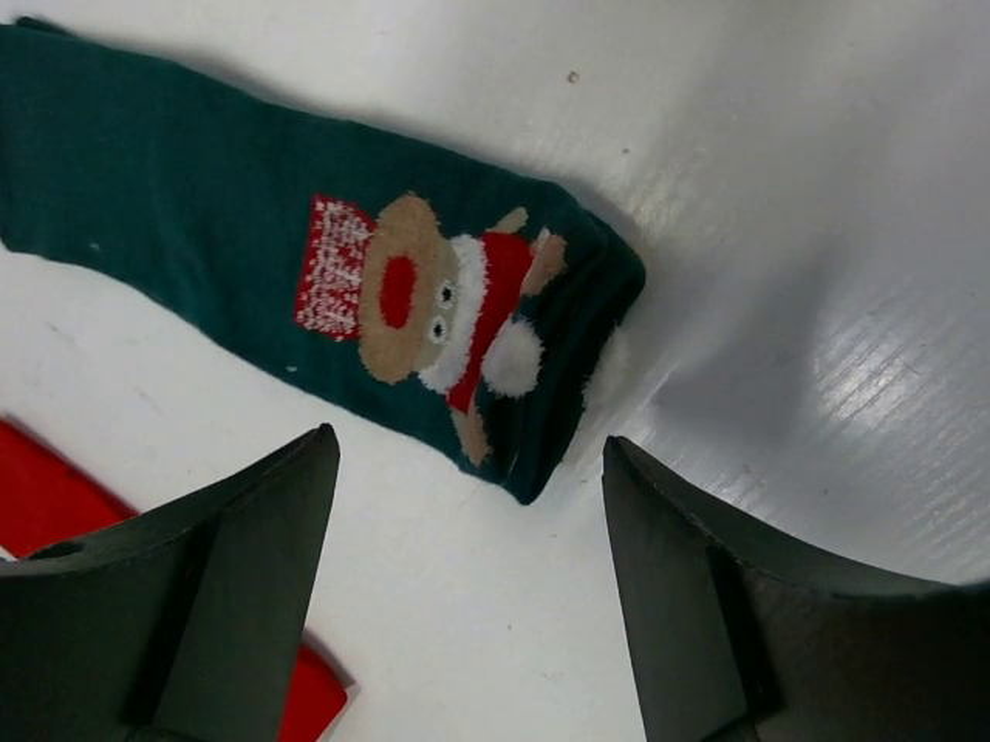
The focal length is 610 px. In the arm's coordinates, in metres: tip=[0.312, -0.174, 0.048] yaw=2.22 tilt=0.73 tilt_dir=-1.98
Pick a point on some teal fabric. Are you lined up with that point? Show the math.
Teal fabric: pixel (152, 176)
Where the gripper would land, going straight down: (490, 430)
Error right in the image ≈ -0.125 m
Error up in the image ≈ 0.067 m
Image right, in the arm's axes = (cos(yaw), sin(yaw)) = (cos(2.22), sin(2.22)) = (-0.605, 0.797)
Image up, in the arm's axes = (-sin(yaw), cos(yaw)) = (-0.797, -0.605)
Move = error right × image right + error up × image up = -0.125 × (-0.605, 0.797) + 0.067 × (-0.797, -0.605) = (0.022, -0.140) m
Target = tip + move = (0.312, -0.174) + (0.022, -0.140) = (0.334, -0.314) m
Distance to move = √(0.022² + (-0.140)²) = 0.142 m
Lined up (within 0.02 m)? 0.142 ≥ 0.02, so no
